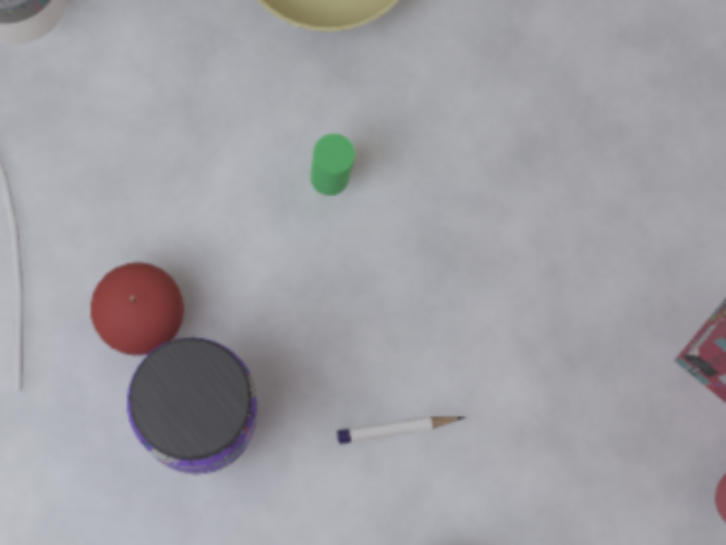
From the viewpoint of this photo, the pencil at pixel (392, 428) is thirty-seven inches away.
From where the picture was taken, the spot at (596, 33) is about forty-one inches away.
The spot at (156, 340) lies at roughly thirty-six inches from the camera.
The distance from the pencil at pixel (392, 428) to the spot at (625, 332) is seven inches.
